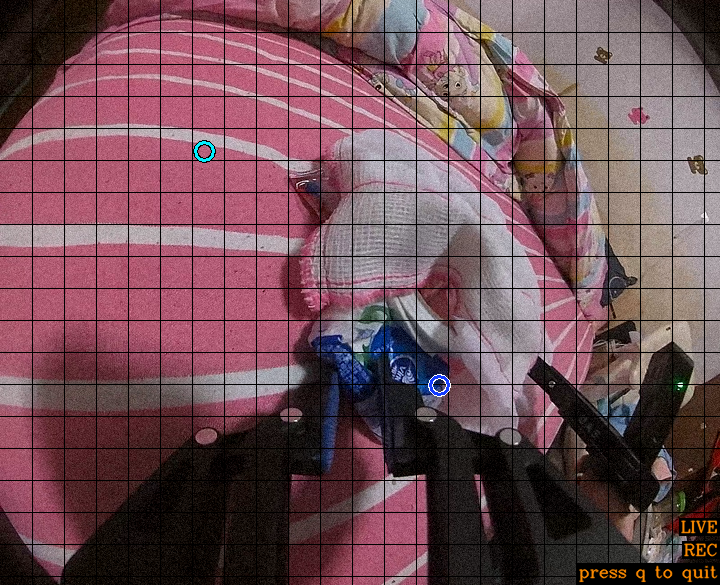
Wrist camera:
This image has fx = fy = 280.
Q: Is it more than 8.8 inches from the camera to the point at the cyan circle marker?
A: No.
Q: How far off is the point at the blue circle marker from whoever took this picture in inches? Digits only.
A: 4.9
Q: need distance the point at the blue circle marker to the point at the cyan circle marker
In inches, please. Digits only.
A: 7.0
